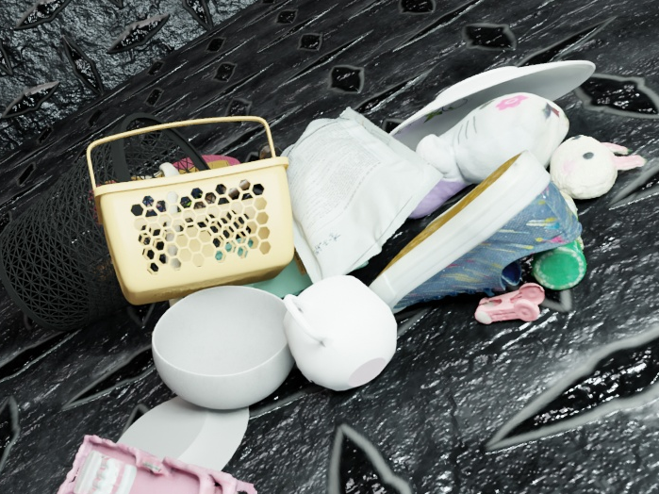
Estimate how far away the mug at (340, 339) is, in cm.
70.6
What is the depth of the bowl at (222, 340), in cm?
80.5
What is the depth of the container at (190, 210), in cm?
85.0
